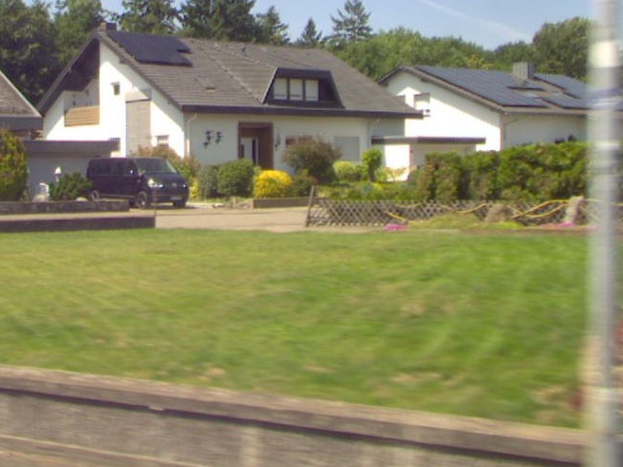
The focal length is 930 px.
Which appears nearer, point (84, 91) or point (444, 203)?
point (444, 203)

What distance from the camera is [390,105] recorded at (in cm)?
5304

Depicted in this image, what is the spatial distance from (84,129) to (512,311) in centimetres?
4360

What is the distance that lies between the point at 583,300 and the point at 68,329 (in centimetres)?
415

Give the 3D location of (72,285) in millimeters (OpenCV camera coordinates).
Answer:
(-2690, 581, 10350)

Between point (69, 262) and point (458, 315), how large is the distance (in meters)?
6.69

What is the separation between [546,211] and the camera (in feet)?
78.4

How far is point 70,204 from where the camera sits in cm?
3083

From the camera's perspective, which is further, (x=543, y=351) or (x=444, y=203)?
(x=444, y=203)

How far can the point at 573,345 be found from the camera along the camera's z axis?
273 inches

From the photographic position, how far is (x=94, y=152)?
136 ft

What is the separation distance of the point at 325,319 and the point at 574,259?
3.66m

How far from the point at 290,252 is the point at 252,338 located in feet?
18.8

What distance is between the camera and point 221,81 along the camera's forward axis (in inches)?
1836

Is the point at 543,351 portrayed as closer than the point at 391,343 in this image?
Yes

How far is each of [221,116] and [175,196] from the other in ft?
35.4

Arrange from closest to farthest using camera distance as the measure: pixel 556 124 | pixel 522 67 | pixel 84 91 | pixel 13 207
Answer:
pixel 13 207
pixel 84 91
pixel 556 124
pixel 522 67

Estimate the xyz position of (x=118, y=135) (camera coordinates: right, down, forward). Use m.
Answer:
(-9.76, -4.78, 46.56)

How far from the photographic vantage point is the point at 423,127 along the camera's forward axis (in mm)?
60554

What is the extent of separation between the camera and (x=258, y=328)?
25.9 ft

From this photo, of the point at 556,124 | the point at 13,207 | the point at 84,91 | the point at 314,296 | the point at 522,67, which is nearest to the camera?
the point at 314,296

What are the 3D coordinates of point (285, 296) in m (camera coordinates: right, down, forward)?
(-0.28, 0.58, 9.18)

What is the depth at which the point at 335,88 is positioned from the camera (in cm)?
4937
